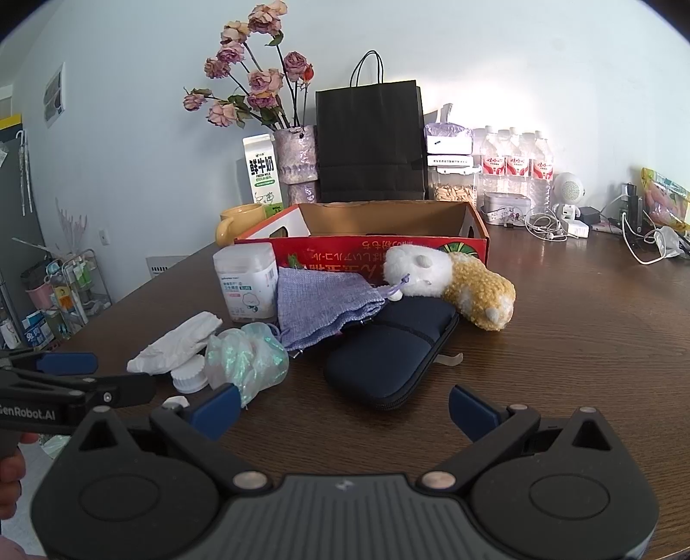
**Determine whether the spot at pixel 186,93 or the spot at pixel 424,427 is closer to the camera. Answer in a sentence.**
The nearer to the camera, of the spot at pixel 186,93 and the spot at pixel 424,427, is the spot at pixel 424,427.

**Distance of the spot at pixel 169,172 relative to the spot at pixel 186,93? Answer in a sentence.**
Taking depth into account, the spot at pixel 186,93 and the spot at pixel 169,172 are 32.4 centimetres apart.

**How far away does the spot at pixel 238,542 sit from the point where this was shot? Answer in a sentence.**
The camera sees the spot at pixel 238,542 at a depth of 3.8 centimetres.

